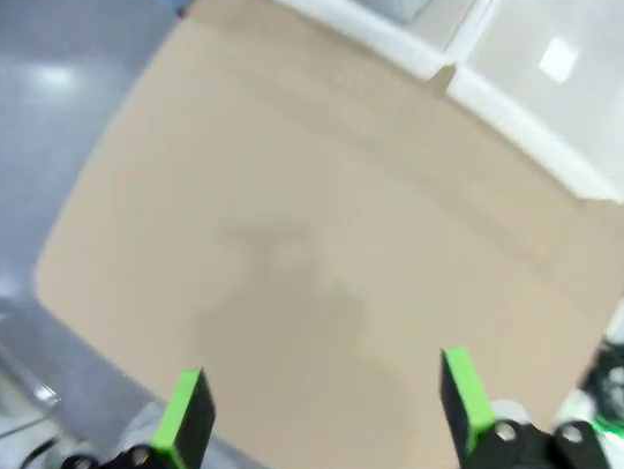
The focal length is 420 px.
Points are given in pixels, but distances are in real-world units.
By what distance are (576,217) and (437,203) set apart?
168mm

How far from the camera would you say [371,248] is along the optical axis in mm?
402

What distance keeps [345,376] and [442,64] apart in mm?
306

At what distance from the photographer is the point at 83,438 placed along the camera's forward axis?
1.27 metres

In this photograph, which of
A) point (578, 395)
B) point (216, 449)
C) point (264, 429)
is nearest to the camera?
point (264, 429)

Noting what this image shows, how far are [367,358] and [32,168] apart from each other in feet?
4.88

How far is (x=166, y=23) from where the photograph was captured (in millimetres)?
1328

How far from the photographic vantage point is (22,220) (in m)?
1.31

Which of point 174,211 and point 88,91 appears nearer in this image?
point 174,211

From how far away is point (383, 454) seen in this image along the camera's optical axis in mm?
396

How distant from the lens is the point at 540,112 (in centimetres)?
39.9

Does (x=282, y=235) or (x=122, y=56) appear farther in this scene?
(x=122, y=56)

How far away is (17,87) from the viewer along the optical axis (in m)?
1.34

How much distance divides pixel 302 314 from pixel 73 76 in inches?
57.32

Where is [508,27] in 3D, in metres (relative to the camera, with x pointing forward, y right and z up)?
(0.401, 0.224, 0.236)

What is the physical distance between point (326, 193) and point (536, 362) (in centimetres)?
29.1

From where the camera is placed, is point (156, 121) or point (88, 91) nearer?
point (156, 121)

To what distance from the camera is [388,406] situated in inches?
15.67

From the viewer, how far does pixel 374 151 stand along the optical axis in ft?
1.32

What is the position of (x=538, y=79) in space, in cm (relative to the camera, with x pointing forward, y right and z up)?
(40.0, 25.3, 17.5)

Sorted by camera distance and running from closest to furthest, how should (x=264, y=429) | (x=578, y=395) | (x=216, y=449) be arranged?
(x=264, y=429), (x=578, y=395), (x=216, y=449)

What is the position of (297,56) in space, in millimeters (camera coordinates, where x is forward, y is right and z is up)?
(406, -14, 184)

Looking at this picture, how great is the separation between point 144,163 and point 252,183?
4.58 inches
